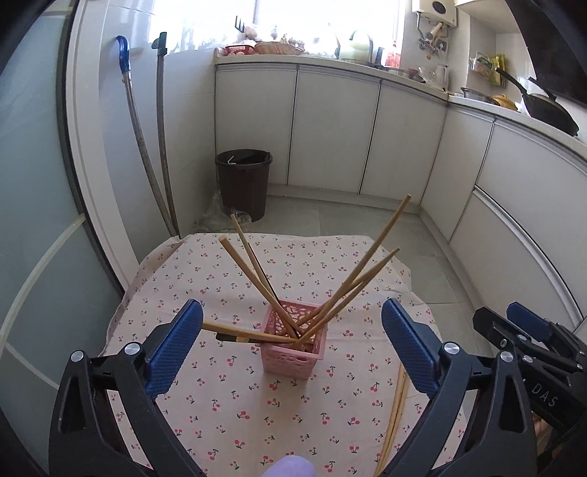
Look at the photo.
Hey, how wide's the dark brown bin, in metres?

That'd be about 0.216 m.

Given the dark brown bin and the pink lattice basket, return the one closer to the camera.

Going with the pink lattice basket.

